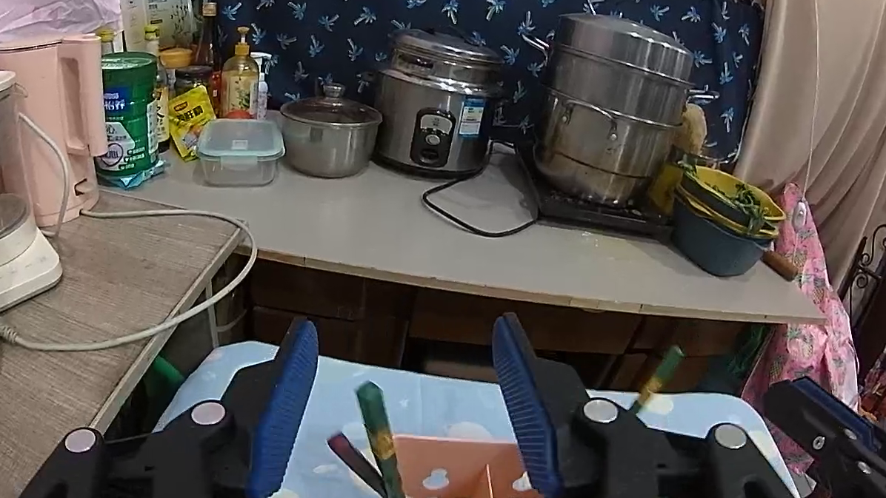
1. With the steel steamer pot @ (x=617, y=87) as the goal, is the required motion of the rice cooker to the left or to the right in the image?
Right.
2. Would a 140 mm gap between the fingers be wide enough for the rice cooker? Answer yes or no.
No.
